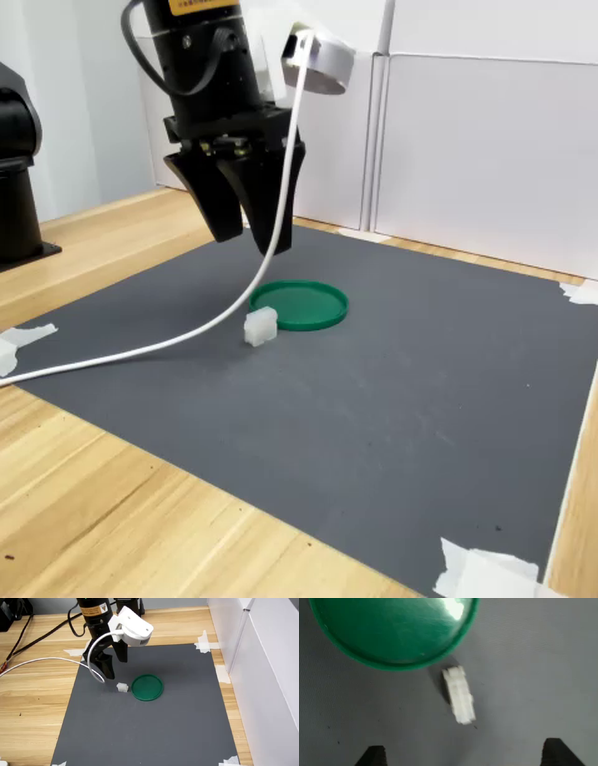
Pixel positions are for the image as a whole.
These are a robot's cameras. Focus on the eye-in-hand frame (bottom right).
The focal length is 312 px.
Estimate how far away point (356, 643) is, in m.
0.172
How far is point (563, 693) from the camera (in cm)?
19.6
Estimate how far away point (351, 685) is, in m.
0.182
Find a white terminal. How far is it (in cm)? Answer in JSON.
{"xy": [458, 694], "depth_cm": 17.1}
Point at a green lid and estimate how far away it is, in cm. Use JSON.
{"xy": [391, 607], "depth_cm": 16.8}
